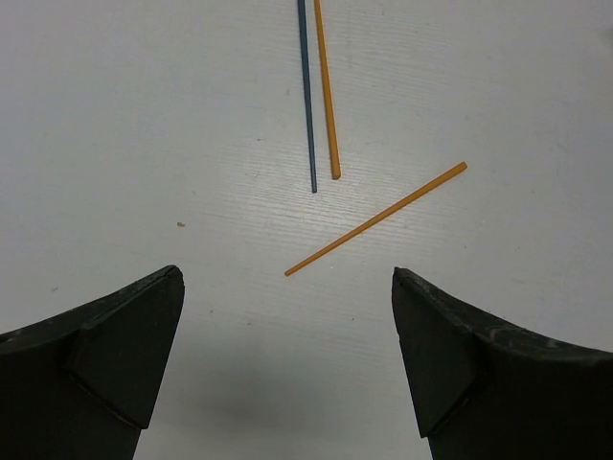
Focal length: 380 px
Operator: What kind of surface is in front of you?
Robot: A flat, pale whitish surface
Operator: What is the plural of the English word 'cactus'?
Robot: Cacti or cactuses
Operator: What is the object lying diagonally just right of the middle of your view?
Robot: It is a thin orange stick that looks like a chopstick.
Operator: Estimate the distance between the camera and point (208, 36). In inches, please.
Robot: Approx. 13.5 inches.
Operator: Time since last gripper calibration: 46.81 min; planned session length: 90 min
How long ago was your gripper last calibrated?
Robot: My gripper was last calibrated 46.81 minutes ago.
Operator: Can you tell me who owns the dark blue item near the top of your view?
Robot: No, I can't tell whose it is.
Operator: Depth of point (163, 252) from the viewer? In inches, please.
Robot: Approx. 12.7 inches.
